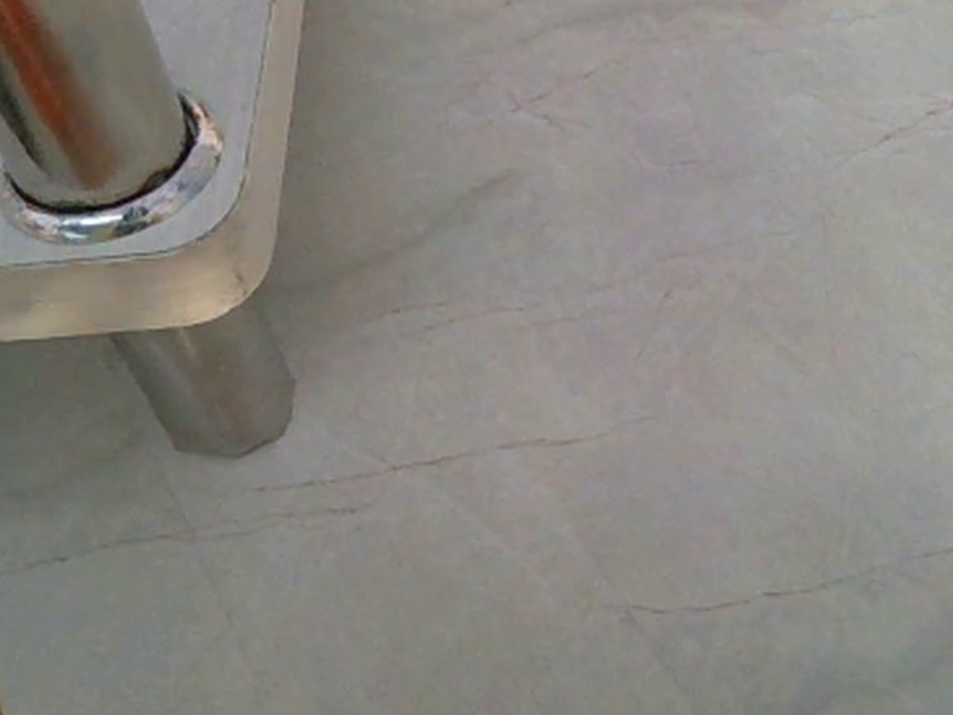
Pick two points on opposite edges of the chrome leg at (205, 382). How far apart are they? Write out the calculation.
True span ≈ 2.4 cm
Opposite edges: (154, 406), (280, 349)
Span in pixels = sqrt((280 - 154)^2 + (406 - 349)^2) = 138 px
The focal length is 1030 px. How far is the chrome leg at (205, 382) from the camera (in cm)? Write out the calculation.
Distance = focal length * true span / span in pixels = 1030 * 2.4 / 138 = 17.9 cm
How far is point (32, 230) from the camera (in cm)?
13.7
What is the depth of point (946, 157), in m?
0.221
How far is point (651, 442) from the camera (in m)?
0.183
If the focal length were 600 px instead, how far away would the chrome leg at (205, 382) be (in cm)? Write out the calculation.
Distance = focal length * true span / span in pixels = 600 * 2.4 / 138 = 10.4 cm
